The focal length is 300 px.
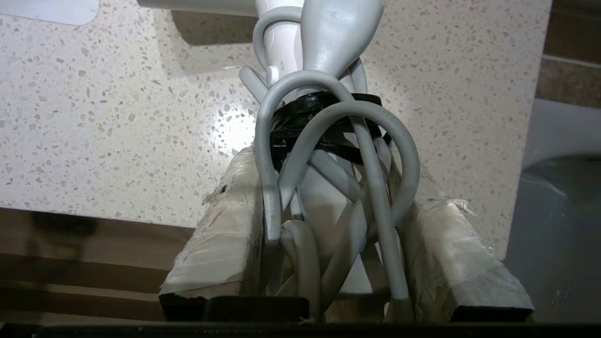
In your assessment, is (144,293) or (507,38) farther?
(144,293)

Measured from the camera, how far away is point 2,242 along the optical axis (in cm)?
70.7

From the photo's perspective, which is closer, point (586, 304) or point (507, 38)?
point (507, 38)

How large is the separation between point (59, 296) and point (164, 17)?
74.3 centimetres

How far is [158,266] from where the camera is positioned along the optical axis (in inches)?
29.75

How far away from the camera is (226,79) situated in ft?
0.77

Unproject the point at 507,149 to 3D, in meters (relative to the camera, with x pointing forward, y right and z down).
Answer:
(0.250, 0.173, -0.015)

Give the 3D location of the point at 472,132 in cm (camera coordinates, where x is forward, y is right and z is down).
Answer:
(24.7, 14.2, -2.9)

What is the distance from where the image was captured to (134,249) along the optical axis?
0.74 metres

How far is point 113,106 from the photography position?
22.9 cm

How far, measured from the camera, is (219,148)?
0.24m

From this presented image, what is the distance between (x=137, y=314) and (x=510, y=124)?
0.75 meters

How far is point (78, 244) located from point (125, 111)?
0.69m

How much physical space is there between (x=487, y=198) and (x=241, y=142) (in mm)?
210

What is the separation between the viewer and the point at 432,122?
0.24 meters

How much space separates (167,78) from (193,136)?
4.8 centimetres

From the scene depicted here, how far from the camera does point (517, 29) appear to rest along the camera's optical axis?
0.24 meters

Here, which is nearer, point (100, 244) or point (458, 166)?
point (458, 166)

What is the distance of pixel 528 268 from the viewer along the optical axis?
2.683ft

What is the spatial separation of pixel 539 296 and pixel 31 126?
112.0cm

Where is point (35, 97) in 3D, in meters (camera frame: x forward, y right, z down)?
(0.223, -0.200, -0.053)
